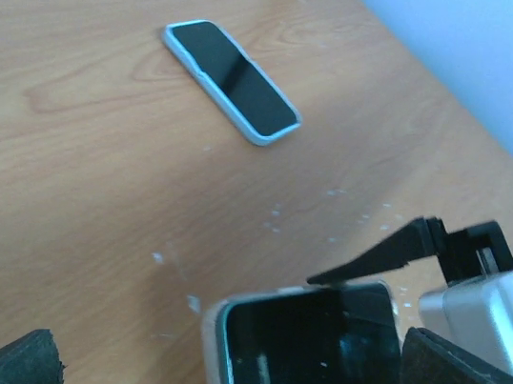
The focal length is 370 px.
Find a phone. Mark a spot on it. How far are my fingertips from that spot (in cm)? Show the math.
Where the fingertips would meet: at (229, 352), depth ~ 9.5 cm
Phone: at (234, 81), depth ~ 36.3 cm
Forward = object depth - fingertip depth = 36.3 - 9.5 = 26.8 cm
Right of the fingertips ~ 0.9 cm
Down from the fingertips ~ -16.7 cm
Distance = sqrt(forward**2 + right**2 + down**2) = sqrt(26.8**2 + 0.9**2 + (-16.7)**2) = 31.6 cm
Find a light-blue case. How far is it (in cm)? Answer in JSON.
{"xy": [171, 41], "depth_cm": 35.4}
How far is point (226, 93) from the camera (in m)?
0.35
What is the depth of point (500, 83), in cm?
66.4
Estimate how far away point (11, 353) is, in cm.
7.7
